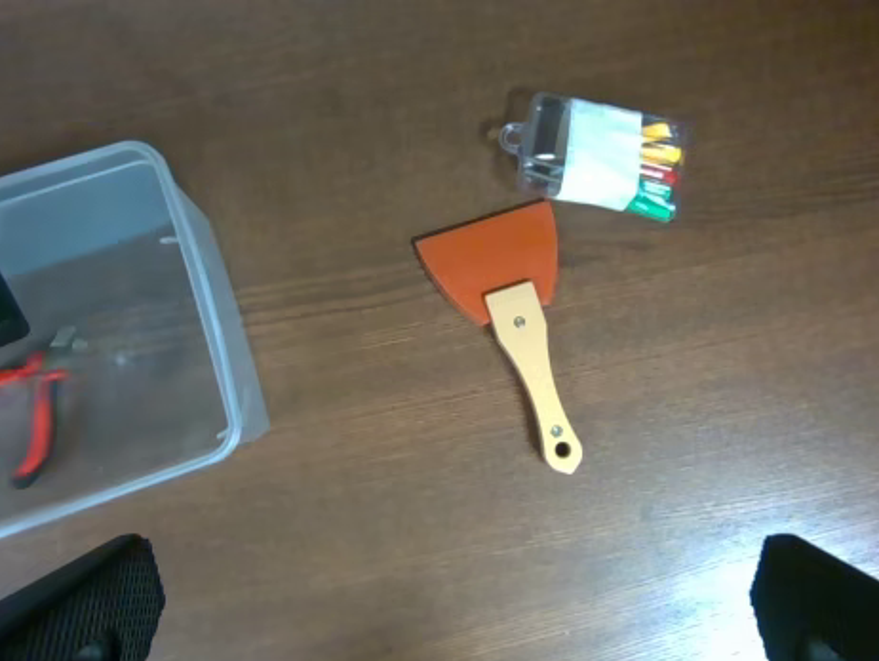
Still short of the orange scraper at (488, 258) after the jaws advance 800 millimeters straight ahead? (Y/N)
N
Is the orange scraper left or right of the robot hand? Use a full sentence.
From the hand's current position, the orange scraper is to the right.
What side-to-side motion aligns the claw with the container at (92, 231)? Use a full sentence.
The off-center distance of the container at (92, 231) from the gripper centerline is 240 millimeters to the left.
Tell me the along-axis distance from the gripper's tips to the container at (92, 231). Use a full sentence.
The container at (92, 231) lies ahead of the gripper tips, along the gripper axis, by 331 millimeters.
